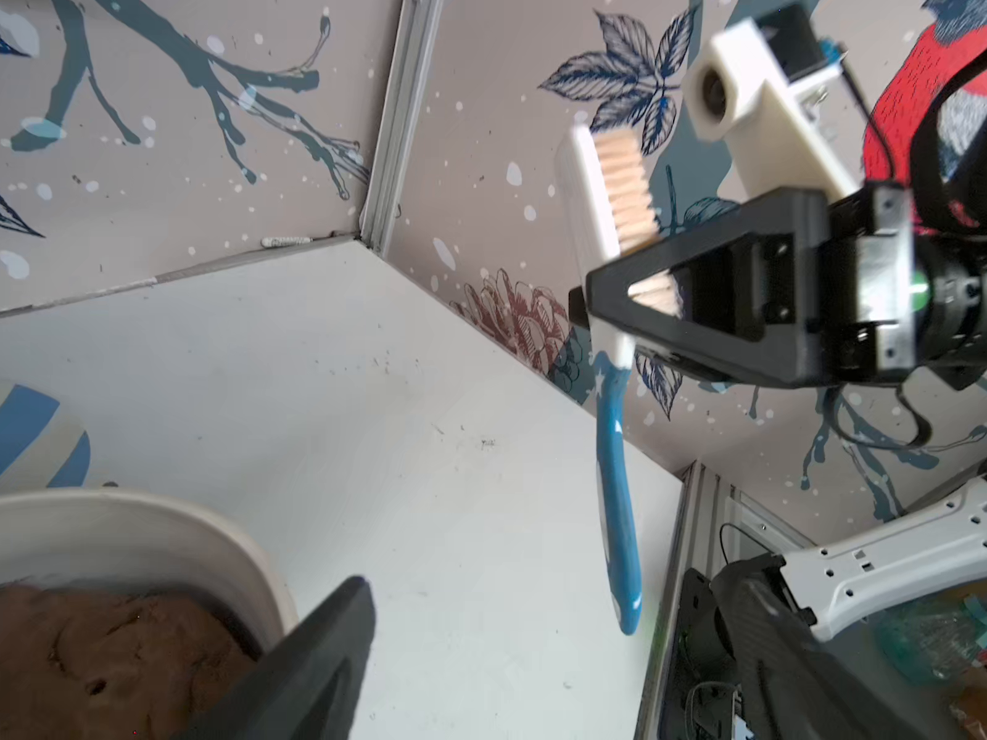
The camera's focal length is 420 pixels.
What distance along the pointing axis separates the jaws from the scrub brush near [598, 163]? (in inches) Digits only.
Answer: 4.4
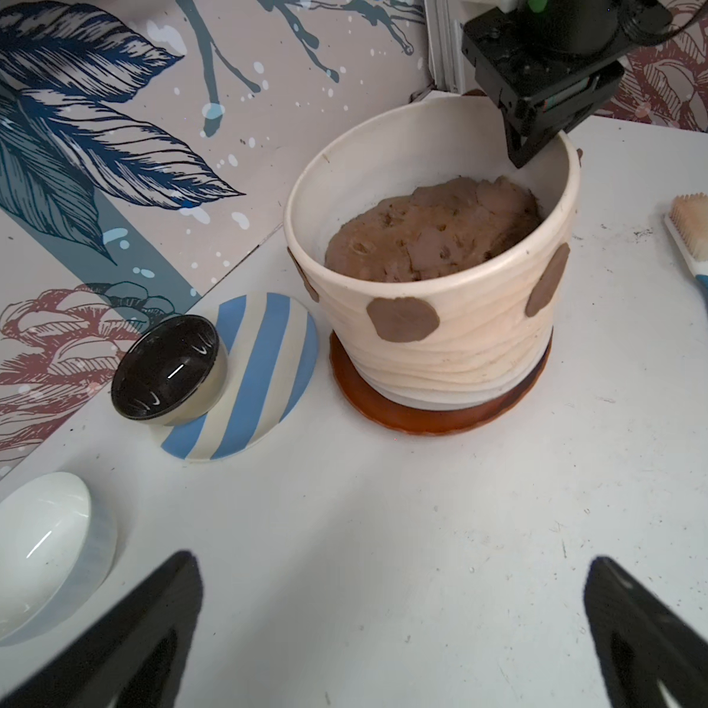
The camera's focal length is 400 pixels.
What distance along the pointing axis separates the jaws from the large cream-white ribbed ceramic pot near [466, 325]? (in inches) Digits only.
Answer: 6.2
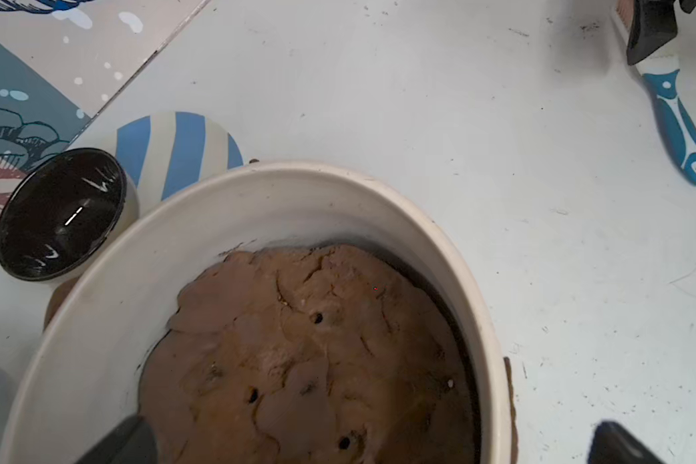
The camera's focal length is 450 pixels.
What distance along the pointing axis separates the jaws from the scrub brush near [692, 163]? (in inches) Digits only.
Answer: 10.4
